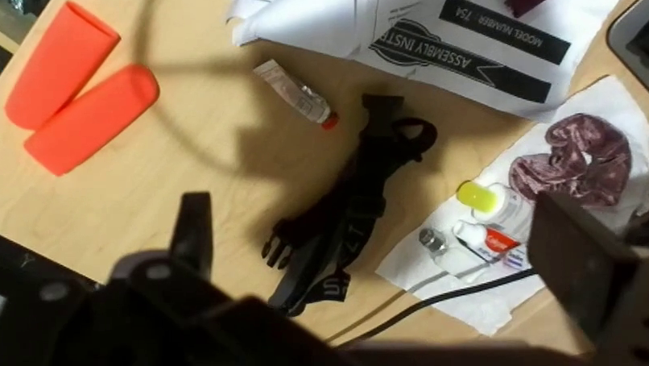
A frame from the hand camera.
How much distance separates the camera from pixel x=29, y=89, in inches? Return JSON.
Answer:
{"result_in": 16.6}
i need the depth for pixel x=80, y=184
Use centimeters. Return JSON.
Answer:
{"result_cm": 49.4}
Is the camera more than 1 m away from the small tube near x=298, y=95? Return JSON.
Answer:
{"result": false}
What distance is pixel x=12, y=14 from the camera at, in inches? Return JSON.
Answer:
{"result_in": 22.1}
